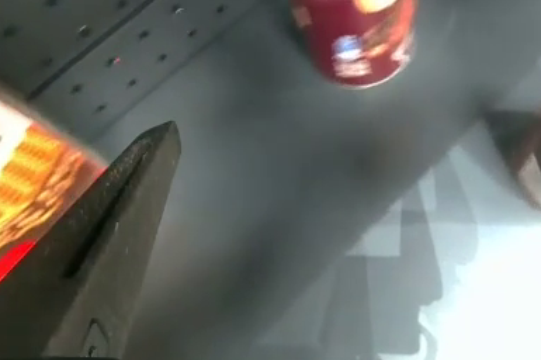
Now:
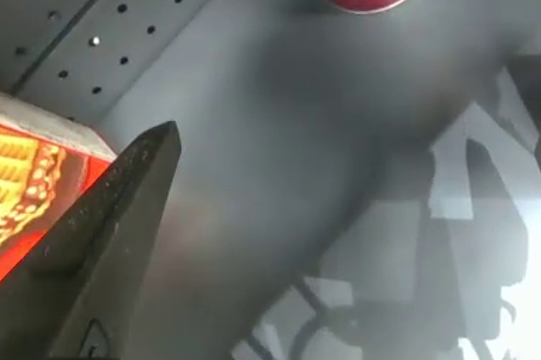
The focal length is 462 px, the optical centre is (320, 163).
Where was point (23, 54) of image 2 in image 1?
[47, 65]
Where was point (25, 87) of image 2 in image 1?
[39, 98]
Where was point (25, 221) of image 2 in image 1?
[27, 227]
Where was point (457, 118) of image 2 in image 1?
[444, 157]
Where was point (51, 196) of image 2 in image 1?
[57, 203]
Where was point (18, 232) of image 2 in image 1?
[17, 238]
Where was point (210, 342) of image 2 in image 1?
[209, 356]
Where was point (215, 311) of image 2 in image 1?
[216, 325]
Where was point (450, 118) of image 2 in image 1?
[438, 157]
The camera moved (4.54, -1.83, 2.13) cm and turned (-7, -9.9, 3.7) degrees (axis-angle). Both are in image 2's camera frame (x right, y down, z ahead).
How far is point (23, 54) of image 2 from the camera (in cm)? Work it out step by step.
Match in image 1: (47, 65)
Lens distortion: small
Without the rotation = (47, 65) rotated by (7, 9.9, -3.7) degrees = (132, 30)
Shift in x = 132 - 23 = 109 px
Pixels from centre = 132 - 320 = -188 px
Depth = (focal length * move right - pixels from centre * move ahead) / shift = (462 * 4.54 - (-188) * 2.13) / 109 = (2097.48 - (-400.44)) / 109 = 2497.92 / 109 = 22.9 cm
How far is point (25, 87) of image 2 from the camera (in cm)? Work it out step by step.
Match in image 1: (39, 98)
Lens distortion: small
Without the rotation = (39, 98) rotated by (7, 9.9, -3.7) degrees = (129, 62)
Shift in x = 129 - 25 = 104 px
Pixels from centre = 129 - 320 = -191 px
Depth = (focal length * move right - pixels from centre * move ahead) / shift = (462 * 4.54 - (-191) * 2.13) / 104 = (2097.48 - (-406.83)) / 104 = 2504.31 / 104 = 24.1 cm
